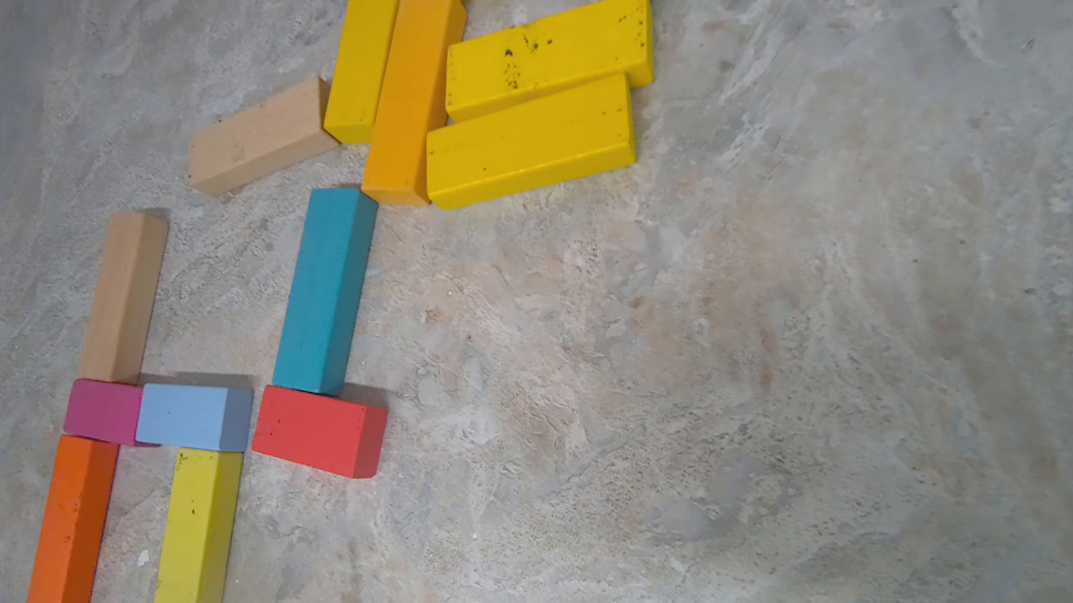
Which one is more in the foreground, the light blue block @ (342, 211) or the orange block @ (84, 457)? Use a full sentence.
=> Comparing how far the light blue block @ (342, 211) and the orange block @ (84, 457) are from the camera, the nearer is the light blue block.
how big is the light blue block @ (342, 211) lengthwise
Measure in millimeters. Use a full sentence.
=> End to end, the light blue block @ (342, 211) spans about 90 mm.
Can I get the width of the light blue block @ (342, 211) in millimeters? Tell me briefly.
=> The width of the light blue block @ (342, 211) is 32 mm.
